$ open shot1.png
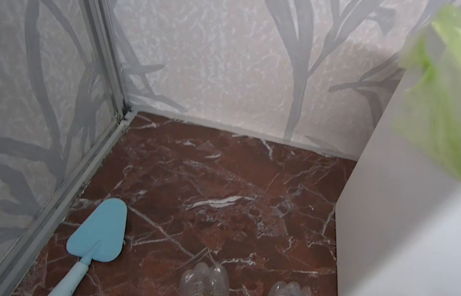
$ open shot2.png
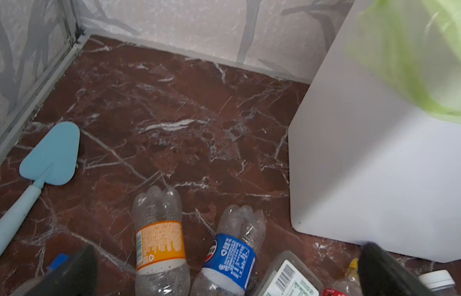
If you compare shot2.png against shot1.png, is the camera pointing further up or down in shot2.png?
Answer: Down.
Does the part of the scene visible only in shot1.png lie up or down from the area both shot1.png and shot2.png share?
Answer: Up.
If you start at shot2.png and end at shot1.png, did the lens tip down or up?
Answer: Up.
